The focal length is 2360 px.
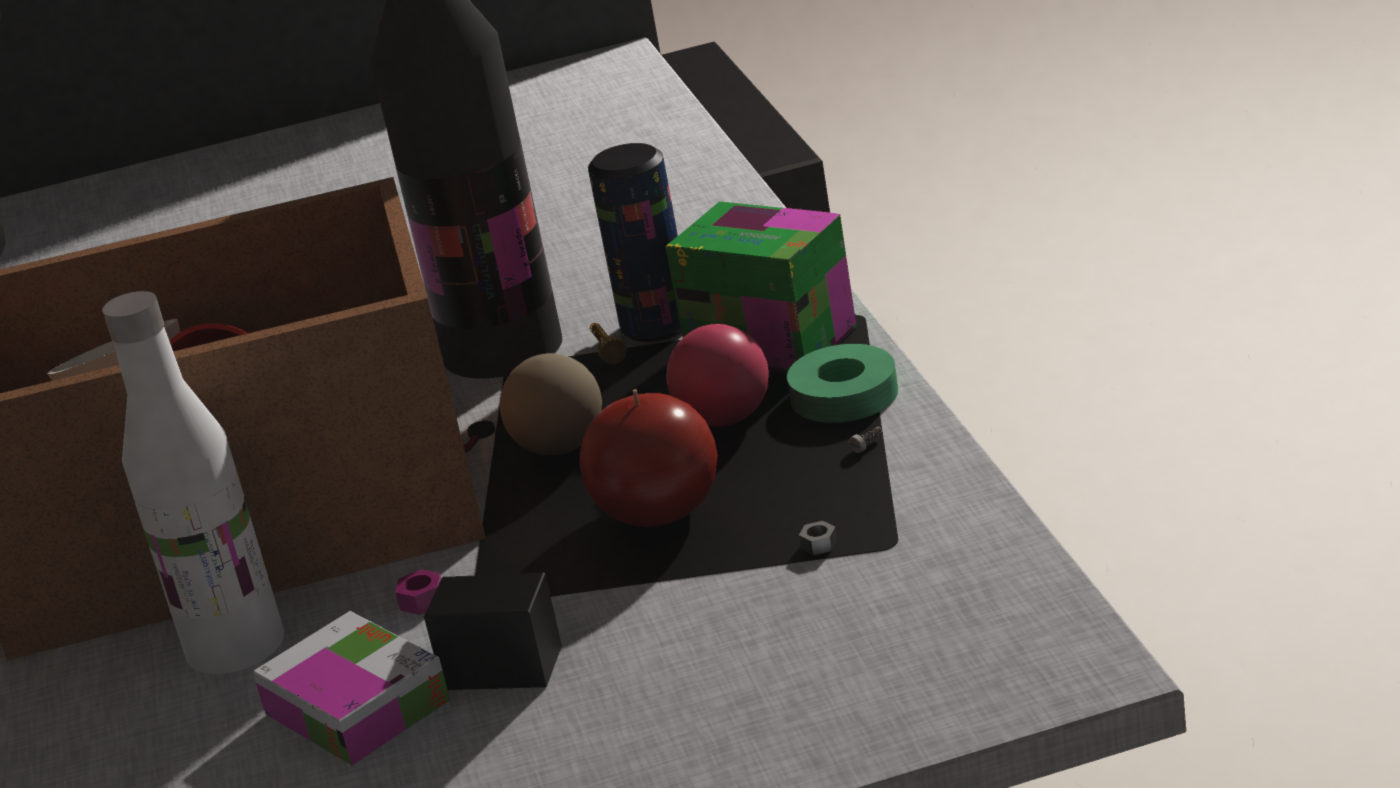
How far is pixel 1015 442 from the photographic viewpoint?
305.9 centimetres

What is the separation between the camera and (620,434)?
1414 mm

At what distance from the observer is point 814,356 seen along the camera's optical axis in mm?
1573

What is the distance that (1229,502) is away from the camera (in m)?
2.856

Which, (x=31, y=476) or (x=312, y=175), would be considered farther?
(x=312, y=175)

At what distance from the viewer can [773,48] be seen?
4456mm

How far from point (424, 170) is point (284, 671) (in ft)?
1.343

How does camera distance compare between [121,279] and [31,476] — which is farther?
[121,279]

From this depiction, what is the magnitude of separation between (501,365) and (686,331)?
13.6cm

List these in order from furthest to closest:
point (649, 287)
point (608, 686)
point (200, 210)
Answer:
point (200, 210) > point (649, 287) > point (608, 686)

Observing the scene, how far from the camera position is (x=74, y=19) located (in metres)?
2.079

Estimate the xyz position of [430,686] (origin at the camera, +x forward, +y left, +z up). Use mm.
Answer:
(1313, 150, -163)

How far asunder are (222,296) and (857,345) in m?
0.424

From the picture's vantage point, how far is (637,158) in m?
1.620

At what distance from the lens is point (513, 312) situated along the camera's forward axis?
5.390ft

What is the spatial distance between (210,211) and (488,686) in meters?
0.820

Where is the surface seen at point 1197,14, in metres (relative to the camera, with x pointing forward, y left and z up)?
(4.260, -0.899, 0.686)
